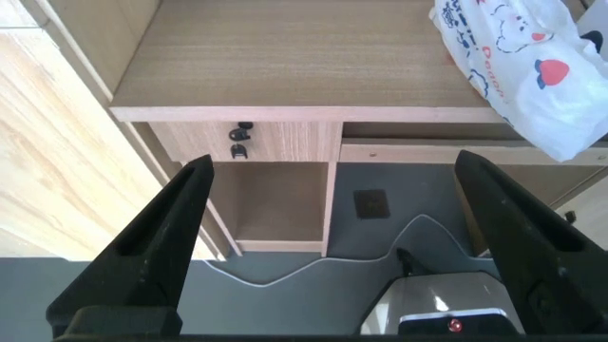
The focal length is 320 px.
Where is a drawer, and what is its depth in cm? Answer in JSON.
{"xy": [283, 142], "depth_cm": 53.1}
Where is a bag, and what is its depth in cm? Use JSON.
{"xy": [533, 67], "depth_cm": 34.6}
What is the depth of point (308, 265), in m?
1.076
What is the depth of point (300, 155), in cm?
56.3
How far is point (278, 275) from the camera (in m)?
1.056
